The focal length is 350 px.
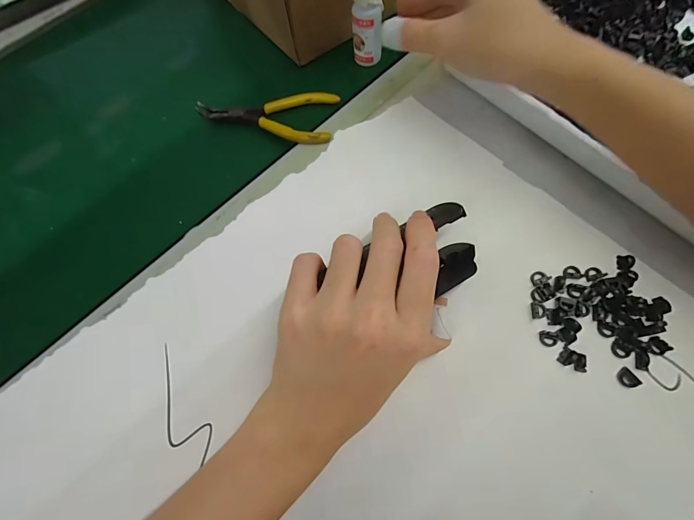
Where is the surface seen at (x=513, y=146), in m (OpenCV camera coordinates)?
(0.124, -0.085, 0.262)

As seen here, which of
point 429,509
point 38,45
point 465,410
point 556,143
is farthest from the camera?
point 38,45

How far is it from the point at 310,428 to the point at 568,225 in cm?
21.3

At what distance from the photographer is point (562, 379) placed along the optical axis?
20.2 centimetres

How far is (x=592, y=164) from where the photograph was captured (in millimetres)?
248

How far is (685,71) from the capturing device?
0.856ft

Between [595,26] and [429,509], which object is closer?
[429,509]

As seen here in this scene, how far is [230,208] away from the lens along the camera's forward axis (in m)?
0.264

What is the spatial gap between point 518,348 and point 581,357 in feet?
0.107

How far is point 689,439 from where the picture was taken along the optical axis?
0.190 metres

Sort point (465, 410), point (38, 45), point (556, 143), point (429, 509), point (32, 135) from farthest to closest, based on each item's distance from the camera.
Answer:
1. point (38, 45)
2. point (32, 135)
3. point (556, 143)
4. point (465, 410)
5. point (429, 509)

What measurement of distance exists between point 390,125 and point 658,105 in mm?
157

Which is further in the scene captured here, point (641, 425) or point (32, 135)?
point (32, 135)

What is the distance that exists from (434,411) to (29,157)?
379mm

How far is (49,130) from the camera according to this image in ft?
1.011

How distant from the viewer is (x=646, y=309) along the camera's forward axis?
0.689ft

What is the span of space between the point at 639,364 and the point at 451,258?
0.391 ft

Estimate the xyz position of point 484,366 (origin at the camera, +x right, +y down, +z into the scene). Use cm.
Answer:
(8.3, 6.4, 21.1)

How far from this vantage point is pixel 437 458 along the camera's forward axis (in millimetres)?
191

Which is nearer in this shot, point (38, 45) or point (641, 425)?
point (641, 425)

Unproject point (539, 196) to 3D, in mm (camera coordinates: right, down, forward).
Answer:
(136, -45, 248)

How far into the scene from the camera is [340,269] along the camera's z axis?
165mm

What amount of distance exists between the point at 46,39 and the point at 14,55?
0.106 feet
